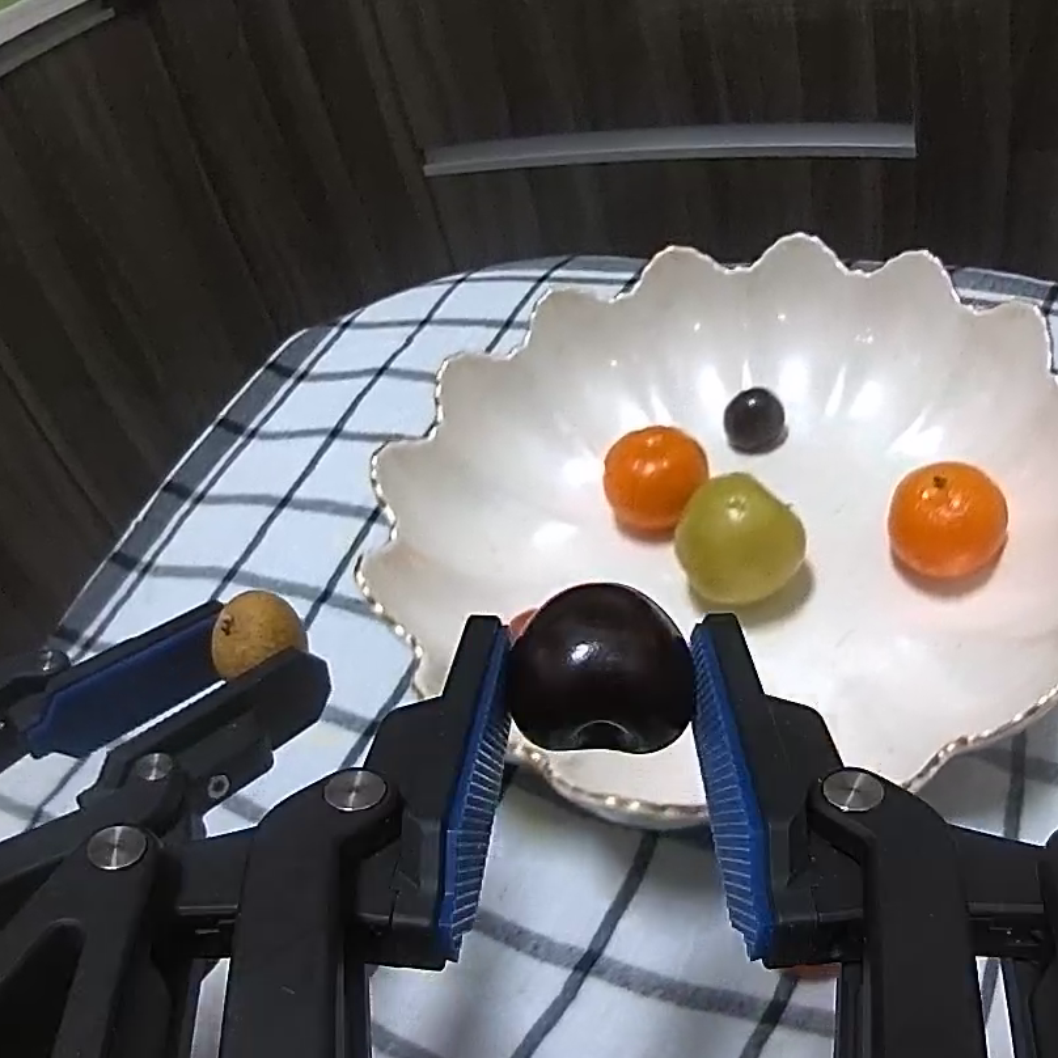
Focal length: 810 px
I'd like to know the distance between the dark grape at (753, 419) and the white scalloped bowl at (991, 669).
The Euclidean distance from the dark grape at (753, 419) to the white scalloped bowl at (991, 669) measures 157 mm.
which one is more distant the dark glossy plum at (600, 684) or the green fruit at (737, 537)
Comparing how far the dark glossy plum at (600, 684) and the green fruit at (737, 537) are from the camera, the farther is the green fruit.
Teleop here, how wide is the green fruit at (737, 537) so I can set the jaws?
Side to side, the width of the green fruit at (737, 537) is about 45 mm.
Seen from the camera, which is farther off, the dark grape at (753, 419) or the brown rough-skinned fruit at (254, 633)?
Of the two, the dark grape at (753, 419) and the brown rough-skinned fruit at (254, 633), the farther is the dark grape.
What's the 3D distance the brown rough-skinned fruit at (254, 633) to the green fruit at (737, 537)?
The 3D distance between the brown rough-skinned fruit at (254, 633) and the green fruit at (737, 537) comes to 171 mm.
